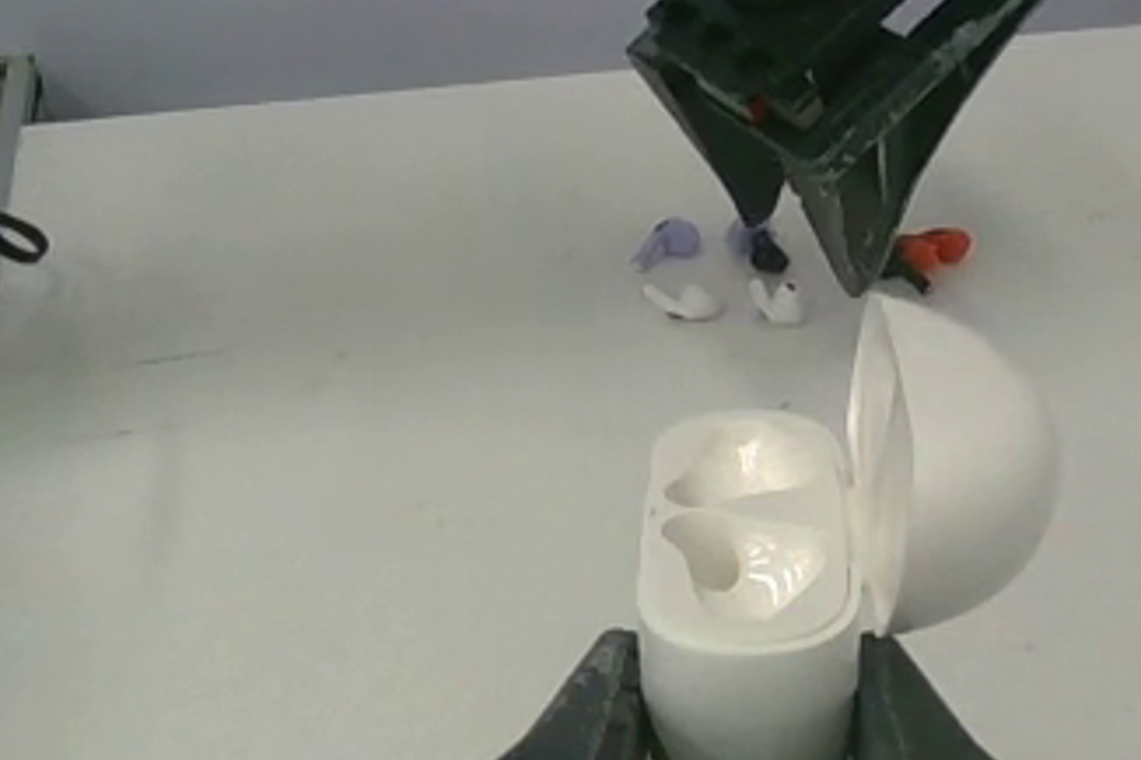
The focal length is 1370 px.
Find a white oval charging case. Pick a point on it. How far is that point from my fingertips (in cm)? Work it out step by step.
Where the fingertips would meet: pixel (755, 665), depth ≈ 14.9 cm
White oval charging case: pixel (789, 544), depth ≈ 13.2 cm
Ahead = object depth - fingertip depth = 13.2 - 14.9 = -1.7 cm
Right of the fingertips ≈ 0.3 cm
Down from the fingertips ≈ -1.4 cm
Total distance = √(ahead² + right² + down²) = √((-1.7)² + 0.3² + (-1.4)²) = 2.2 cm
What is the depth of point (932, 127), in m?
0.431
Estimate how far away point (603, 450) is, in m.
0.467
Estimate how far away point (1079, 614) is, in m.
0.419
